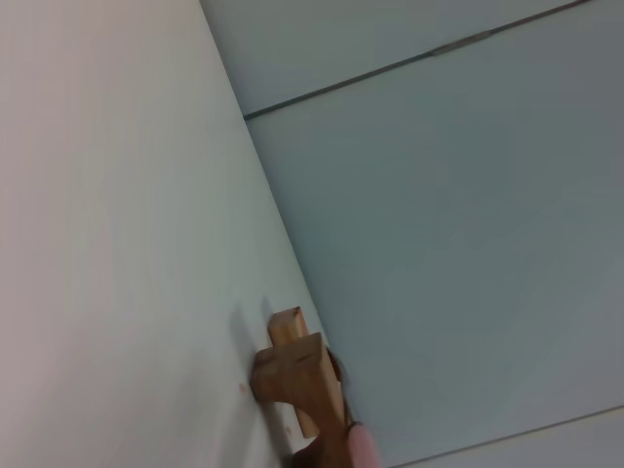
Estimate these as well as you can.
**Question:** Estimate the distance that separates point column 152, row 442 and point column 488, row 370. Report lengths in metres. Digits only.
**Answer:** 0.506

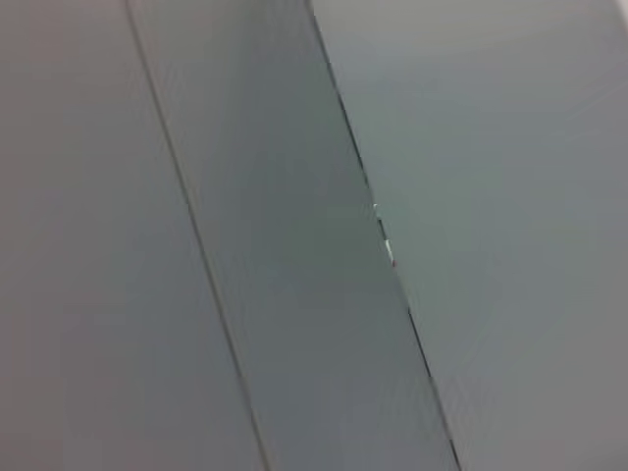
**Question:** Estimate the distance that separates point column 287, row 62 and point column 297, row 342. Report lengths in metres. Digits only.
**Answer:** 0.324

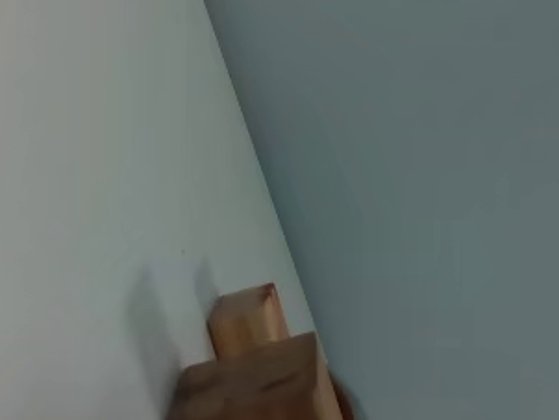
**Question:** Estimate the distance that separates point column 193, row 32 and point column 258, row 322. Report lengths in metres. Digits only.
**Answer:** 0.173

